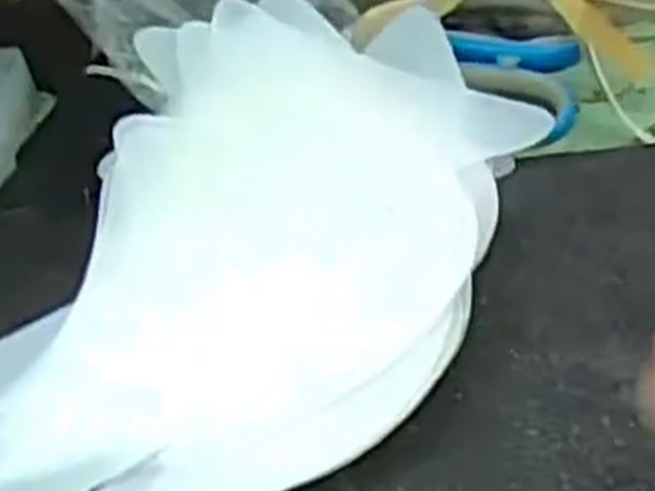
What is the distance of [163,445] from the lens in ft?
1.155

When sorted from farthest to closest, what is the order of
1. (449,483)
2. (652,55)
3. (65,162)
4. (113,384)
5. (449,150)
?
(652,55), (65,162), (449,150), (113,384), (449,483)

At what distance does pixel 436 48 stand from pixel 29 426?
0.223 meters

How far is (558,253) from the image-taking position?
39.7 centimetres

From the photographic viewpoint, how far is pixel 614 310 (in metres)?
0.372

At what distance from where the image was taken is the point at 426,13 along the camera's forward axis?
19.18 inches

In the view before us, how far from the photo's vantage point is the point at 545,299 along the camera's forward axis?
0.382 meters

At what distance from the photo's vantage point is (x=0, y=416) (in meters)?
0.379

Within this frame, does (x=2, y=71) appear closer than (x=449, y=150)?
No

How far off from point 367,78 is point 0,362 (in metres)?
0.178

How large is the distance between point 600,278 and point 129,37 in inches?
9.06

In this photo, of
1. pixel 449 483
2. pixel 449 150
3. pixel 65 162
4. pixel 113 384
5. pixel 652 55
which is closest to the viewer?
pixel 449 483

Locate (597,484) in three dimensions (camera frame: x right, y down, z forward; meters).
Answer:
(0.081, 0.072, 0.330)

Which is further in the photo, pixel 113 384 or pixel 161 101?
pixel 161 101

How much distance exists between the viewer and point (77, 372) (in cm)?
38.3

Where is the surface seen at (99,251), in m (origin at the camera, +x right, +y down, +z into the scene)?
(-0.084, 0.002, 0.421)

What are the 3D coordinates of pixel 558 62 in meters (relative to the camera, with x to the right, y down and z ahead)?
(0.101, -0.080, 0.487)

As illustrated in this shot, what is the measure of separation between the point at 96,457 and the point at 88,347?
0.156 ft

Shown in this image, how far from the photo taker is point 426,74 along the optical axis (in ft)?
1.495

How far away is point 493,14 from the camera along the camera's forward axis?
53.3 centimetres

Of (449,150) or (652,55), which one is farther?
(652,55)

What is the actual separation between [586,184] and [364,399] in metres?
0.137

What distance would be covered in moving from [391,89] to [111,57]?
125mm
